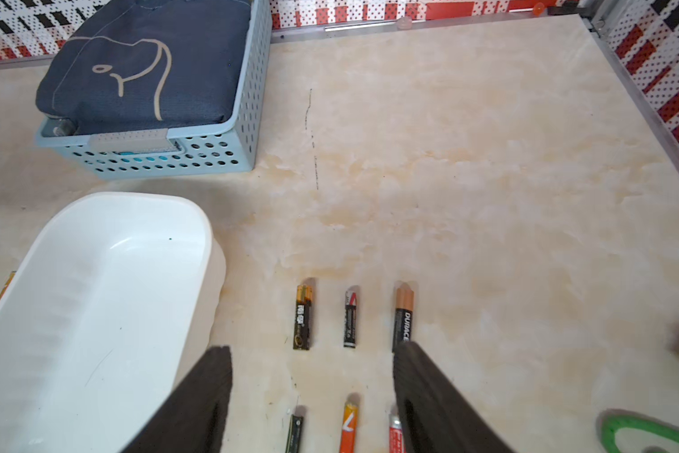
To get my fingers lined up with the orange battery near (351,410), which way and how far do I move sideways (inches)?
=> About 1.2 inches right.
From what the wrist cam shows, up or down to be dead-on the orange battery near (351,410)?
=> Down, toward the orange battery near (351,410).
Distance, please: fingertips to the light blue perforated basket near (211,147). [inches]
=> About 10.0 inches straight-line.
